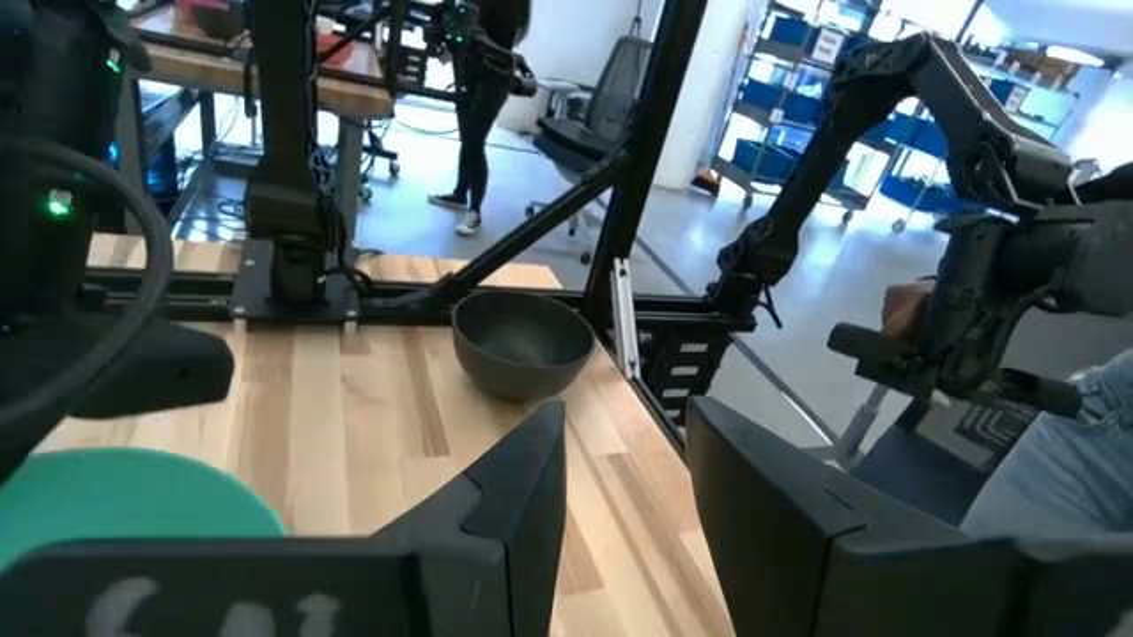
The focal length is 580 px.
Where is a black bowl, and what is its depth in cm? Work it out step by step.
Pixel: (521, 335)
Opposite edges: (455, 345), (592, 345)
Size in the image = 592 - 455 = 137 px
Physical size: about 14.3 cm
Depth = focal length * physical size / size in the image = 580 * 14.3 / 137 = 60.5 cm
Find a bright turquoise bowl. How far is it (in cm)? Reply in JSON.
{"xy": [84, 494], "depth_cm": 22.8}
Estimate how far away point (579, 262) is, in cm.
317.2
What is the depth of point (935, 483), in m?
1.158
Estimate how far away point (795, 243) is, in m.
0.803
